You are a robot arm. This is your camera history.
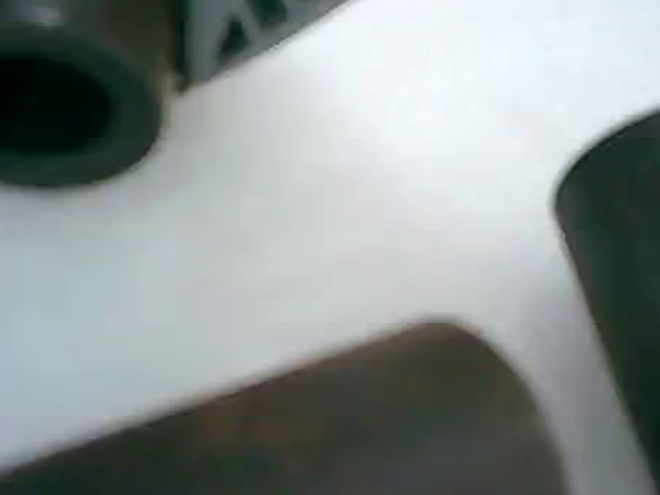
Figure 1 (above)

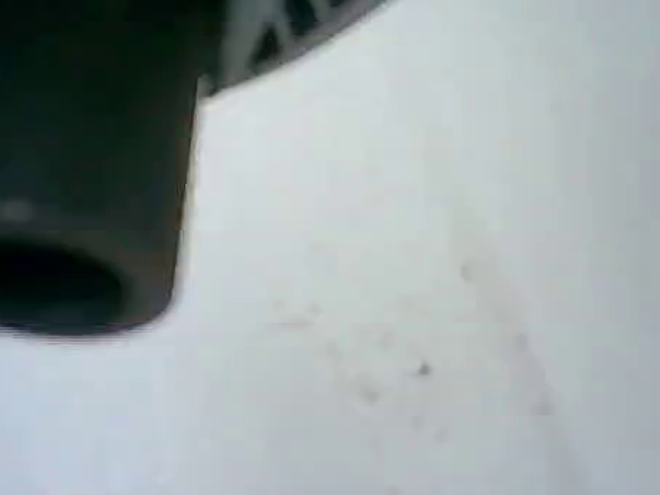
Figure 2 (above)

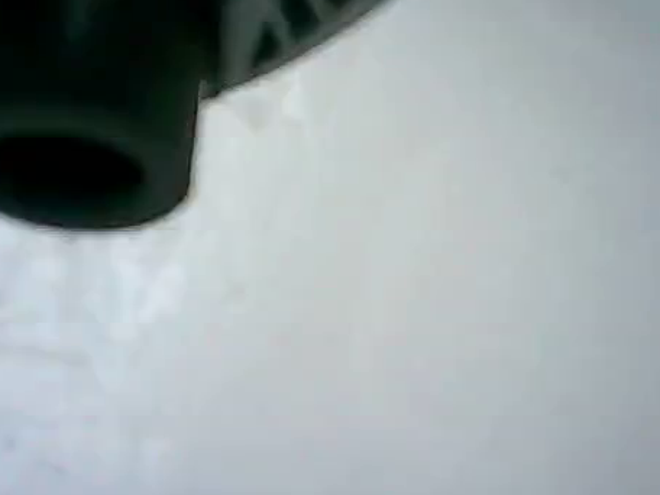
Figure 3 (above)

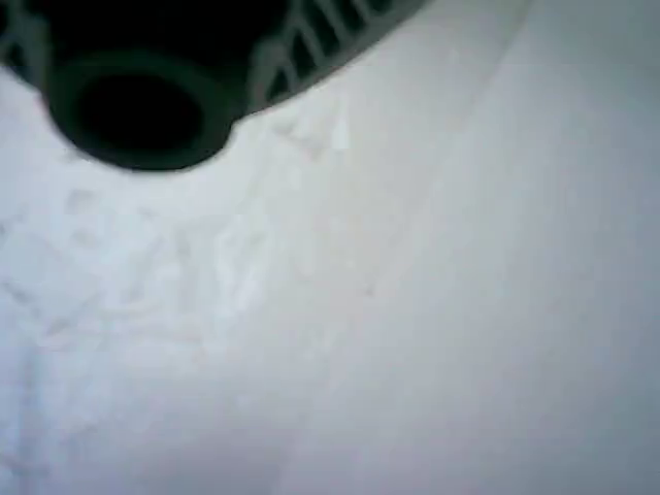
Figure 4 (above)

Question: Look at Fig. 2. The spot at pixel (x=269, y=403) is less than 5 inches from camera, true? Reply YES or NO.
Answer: NO

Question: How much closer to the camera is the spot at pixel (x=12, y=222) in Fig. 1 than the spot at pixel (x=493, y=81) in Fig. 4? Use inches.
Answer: 2.5

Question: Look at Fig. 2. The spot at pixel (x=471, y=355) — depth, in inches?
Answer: 8.5

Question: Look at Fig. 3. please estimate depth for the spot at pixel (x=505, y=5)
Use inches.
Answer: 7.1

